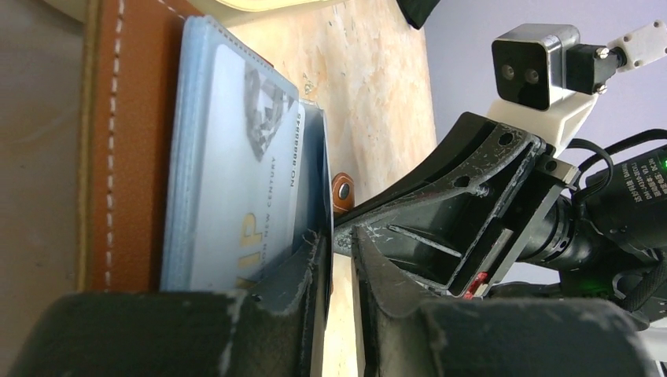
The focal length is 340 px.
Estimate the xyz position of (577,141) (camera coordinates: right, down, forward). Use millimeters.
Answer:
(139, -27, 196)

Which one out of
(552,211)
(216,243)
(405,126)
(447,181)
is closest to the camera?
(216,243)

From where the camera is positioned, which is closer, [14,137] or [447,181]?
[14,137]

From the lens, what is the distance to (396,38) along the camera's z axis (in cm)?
38.6

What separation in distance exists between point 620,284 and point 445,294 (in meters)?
0.242

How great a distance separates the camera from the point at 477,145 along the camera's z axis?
0.199 metres

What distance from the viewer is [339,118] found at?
0.762ft

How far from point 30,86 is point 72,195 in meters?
0.026

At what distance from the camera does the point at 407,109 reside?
42.4 centimetres

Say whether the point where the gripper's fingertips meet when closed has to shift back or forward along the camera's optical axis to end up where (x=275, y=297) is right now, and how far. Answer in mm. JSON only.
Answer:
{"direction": "back", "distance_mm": 76}

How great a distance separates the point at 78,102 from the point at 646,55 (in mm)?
239

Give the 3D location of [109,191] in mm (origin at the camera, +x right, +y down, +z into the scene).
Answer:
(-35, 0, 51)

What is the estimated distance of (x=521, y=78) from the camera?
198 millimetres

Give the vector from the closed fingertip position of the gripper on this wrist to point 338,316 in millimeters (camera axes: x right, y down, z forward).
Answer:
(0, 62, 67)

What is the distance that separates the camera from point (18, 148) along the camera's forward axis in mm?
74

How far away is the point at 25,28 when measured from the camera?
0.250ft

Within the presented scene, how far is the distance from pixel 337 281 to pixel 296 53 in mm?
139

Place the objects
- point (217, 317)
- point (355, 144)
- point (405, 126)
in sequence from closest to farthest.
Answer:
point (217, 317) → point (355, 144) → point (405, 126)

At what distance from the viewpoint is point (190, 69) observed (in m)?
0.060

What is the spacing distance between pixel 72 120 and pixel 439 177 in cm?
17.1

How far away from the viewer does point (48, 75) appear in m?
0.079

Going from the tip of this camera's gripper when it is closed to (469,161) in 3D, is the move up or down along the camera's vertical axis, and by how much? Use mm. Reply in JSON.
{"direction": "up", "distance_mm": 35}

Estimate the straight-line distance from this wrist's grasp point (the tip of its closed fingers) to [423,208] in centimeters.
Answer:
6.3

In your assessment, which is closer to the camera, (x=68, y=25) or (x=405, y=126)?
(x=68, y=25)

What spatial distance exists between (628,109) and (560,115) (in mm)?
511

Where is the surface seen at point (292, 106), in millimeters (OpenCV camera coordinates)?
(-14, -25, 103)

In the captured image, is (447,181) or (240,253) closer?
(240,253)
